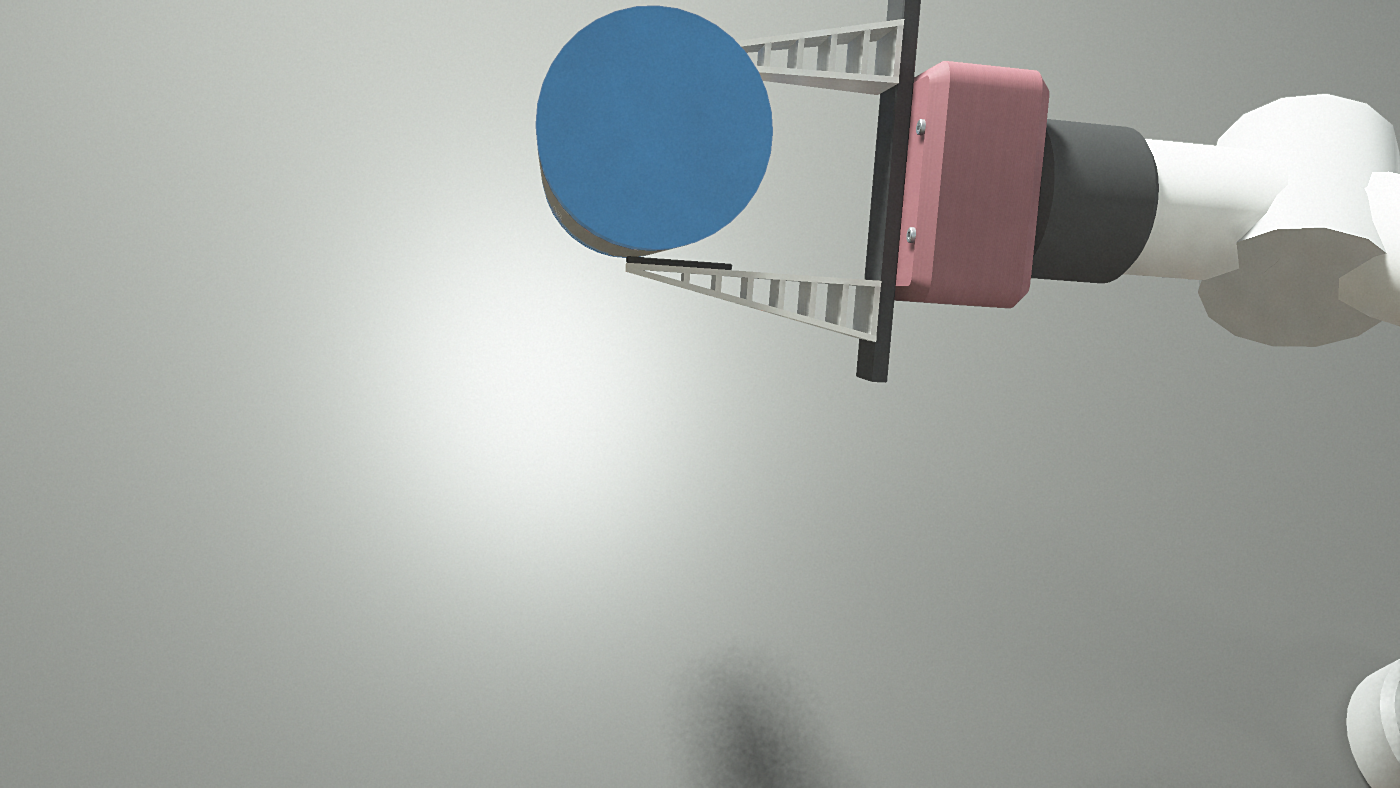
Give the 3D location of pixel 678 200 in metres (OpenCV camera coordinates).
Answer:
(-0.005, -0.049, 0.260)

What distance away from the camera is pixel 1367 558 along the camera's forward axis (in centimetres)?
53.7

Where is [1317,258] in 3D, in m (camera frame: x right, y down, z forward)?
(0.204, -0.045, 0.341)

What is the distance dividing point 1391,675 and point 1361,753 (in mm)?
38

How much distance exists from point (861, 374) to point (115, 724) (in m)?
0.380

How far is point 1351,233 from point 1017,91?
0.117 meters

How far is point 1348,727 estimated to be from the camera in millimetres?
484

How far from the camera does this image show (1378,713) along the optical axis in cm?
46.4

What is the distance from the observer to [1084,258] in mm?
343

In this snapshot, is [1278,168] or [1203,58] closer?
[1278,168]

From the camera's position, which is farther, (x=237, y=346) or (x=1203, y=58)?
(x=1203, y=58)

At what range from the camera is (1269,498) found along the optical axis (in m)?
0.554

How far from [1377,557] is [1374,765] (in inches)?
4.70

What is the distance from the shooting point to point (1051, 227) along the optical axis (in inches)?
13.15

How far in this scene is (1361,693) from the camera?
485 millimetres

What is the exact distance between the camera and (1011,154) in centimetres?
32.6

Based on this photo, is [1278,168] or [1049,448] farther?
[1049,448]

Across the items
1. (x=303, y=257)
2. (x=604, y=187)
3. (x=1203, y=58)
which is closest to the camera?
(x=604, y=187)

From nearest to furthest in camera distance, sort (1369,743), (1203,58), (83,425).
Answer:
(1369,743)
(83,425)
(1203,58)

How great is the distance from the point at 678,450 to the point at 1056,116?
36.9cm

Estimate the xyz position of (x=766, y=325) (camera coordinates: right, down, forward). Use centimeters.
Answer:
(3.9, -4.0, 60.6)

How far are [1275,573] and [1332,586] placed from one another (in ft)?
0.093

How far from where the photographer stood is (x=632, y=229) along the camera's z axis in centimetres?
25.9
